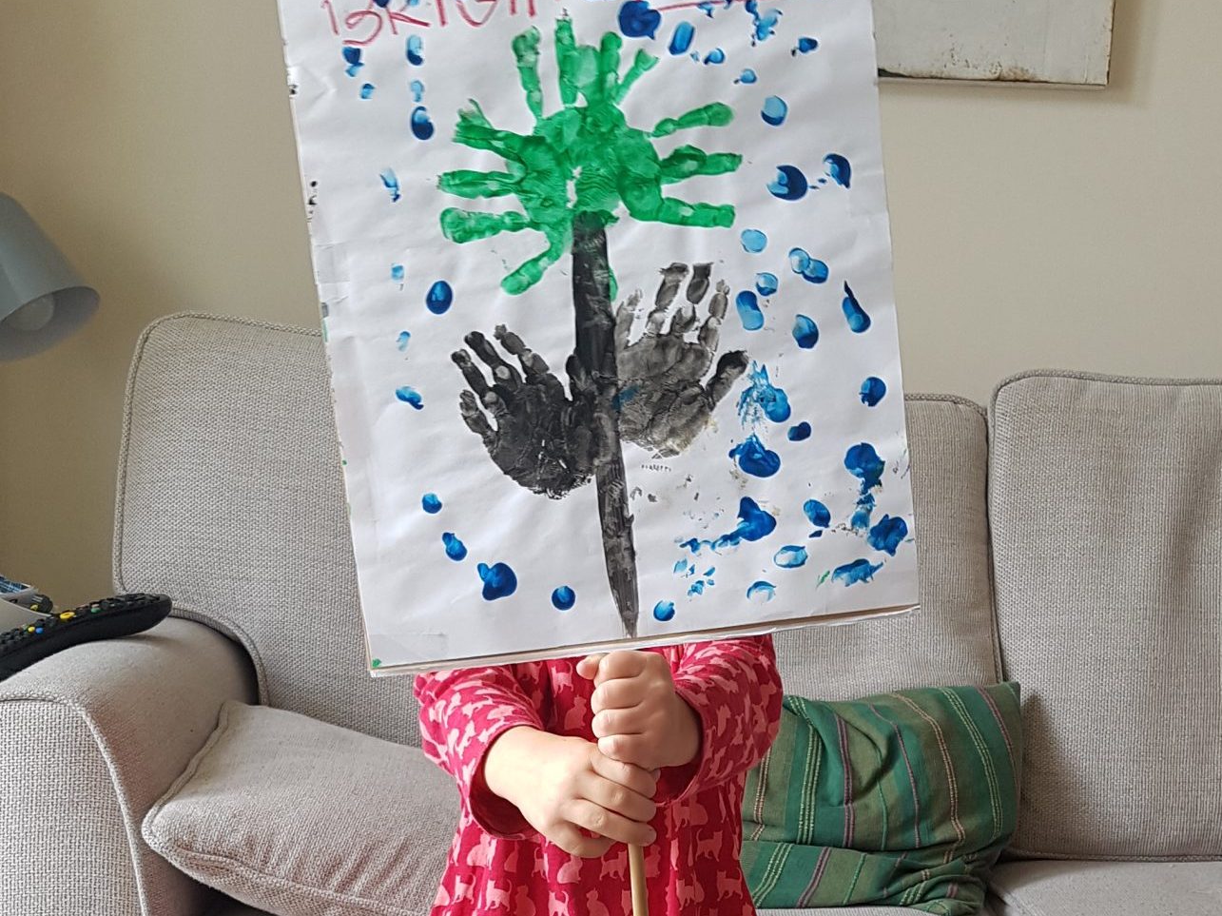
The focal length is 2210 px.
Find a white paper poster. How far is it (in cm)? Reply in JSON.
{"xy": [597, 215], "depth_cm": 107.2}
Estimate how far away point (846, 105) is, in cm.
105.8
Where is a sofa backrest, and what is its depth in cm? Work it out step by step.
Position in the image: (292, 541)
Opposite edges: (121, 486), (990, 603)
Apparent span = √((990 − 121)² + (603 − 486)²) = 877 px
Real span ≈ 74.5 cm
Depth = focal length × real span / apparent span = 2210 × 74.5 / 877 = 187.7 cm
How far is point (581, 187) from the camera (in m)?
1.068
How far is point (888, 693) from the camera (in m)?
1.834
